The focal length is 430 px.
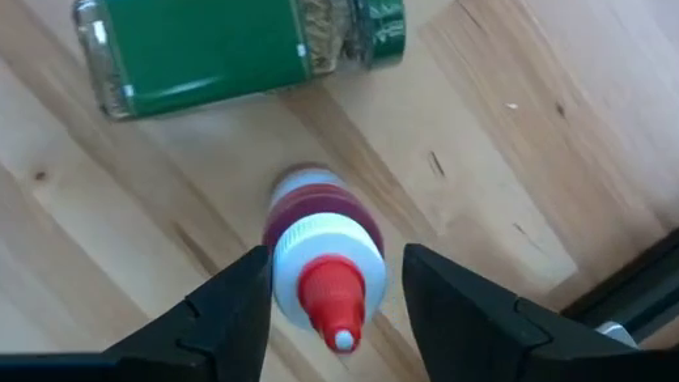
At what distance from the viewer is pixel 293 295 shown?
4.01 inches

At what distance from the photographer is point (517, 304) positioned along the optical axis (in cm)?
7.4

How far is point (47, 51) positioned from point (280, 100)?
0.324ft

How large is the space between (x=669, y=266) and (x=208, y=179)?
0.212 metres

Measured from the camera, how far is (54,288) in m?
0.185

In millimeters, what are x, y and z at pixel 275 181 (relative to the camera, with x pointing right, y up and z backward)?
(-29, 4, -189)

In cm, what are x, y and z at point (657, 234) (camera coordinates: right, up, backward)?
(15.3, -2.1, -21.7)

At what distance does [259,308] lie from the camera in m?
0.087

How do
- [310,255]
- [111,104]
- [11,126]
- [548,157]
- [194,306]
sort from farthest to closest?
[548,157], [11,126], [111,104], [310,255], [194,306]

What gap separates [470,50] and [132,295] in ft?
0.616

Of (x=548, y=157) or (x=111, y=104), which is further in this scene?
(x=548, y=157)

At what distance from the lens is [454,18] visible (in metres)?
0.185

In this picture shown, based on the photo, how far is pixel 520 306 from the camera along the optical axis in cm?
7.4

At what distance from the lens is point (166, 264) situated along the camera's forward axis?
18.9 centimetres

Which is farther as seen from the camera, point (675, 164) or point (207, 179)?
point (675, 164)

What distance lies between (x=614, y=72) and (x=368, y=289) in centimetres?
16.7

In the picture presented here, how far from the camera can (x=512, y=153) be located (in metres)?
0.200

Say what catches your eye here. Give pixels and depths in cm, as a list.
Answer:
- small red-tipped bottle [327,276]: 9.6 cm
